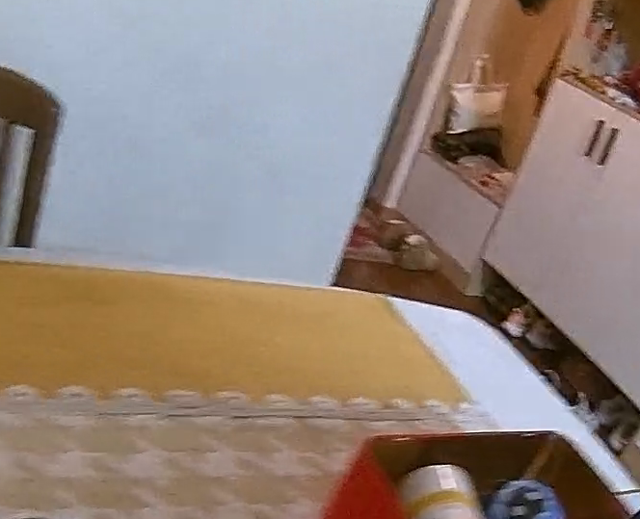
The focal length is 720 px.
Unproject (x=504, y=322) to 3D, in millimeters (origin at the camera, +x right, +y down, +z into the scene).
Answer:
(712, 219, 2714)

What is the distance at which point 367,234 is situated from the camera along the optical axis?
3.104m

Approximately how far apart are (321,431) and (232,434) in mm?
65

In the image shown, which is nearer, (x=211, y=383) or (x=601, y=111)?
(x=211, y=383)

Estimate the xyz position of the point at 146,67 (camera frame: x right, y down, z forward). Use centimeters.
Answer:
(-28.2, -33.5, 118.5)

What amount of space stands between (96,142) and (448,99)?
2251mm

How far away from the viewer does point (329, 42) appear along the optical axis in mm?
1309

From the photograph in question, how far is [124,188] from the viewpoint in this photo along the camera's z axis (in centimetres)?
126.9

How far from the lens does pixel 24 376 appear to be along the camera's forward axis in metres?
0.418

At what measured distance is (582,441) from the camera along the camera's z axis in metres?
0.606

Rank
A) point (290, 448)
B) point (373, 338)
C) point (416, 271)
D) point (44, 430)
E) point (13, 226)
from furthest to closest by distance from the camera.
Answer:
1. point (416, 271)
2. point (13, 226)
3. point (373, 338)
4. point (290, 448)
5. point (44, 430)

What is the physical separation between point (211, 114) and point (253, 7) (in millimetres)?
211

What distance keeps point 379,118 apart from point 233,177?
0.320 metres

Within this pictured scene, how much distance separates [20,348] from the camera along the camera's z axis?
44.0 centimetres

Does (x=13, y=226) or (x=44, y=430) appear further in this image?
(x=13, y=226)

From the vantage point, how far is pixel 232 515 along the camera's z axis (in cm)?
37.5

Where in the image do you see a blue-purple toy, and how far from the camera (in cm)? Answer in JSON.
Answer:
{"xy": [525, 514], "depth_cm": 38.5}

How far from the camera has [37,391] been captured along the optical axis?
1.342 ft
